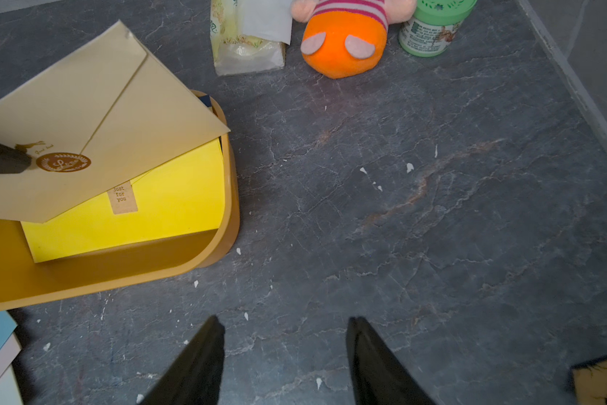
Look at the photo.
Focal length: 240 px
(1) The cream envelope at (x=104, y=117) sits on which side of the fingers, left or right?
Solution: left
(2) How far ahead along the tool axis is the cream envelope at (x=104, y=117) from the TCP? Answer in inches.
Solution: ~4 inches
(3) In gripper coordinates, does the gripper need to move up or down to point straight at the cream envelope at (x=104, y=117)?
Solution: up
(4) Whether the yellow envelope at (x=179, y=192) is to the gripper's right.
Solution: no
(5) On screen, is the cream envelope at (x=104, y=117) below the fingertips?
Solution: no
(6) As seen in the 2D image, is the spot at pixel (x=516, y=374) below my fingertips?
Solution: yes
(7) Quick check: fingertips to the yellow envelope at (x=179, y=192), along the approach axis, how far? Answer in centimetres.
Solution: ~14 centimetres
